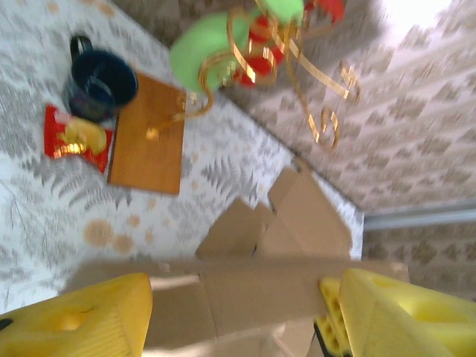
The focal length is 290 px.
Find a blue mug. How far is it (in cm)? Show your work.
Position in the image: (101, 83)
Edge pixels: (73, 114), (111, 53)
Size in the image = √((111 − 73)² + (114 − 53)²) = 72 px
Physical size ≈ 10.6 cm
Depth = focal length × physical size / size in the image = 290 × 10.6 / 72 = 42.7 cm
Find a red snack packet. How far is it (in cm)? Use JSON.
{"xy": [70, 135], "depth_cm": 41.2}
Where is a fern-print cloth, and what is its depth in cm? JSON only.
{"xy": [65, 219], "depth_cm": 40.7}
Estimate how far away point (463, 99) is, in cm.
53.5
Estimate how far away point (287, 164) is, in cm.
76.4
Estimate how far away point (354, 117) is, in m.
0.643
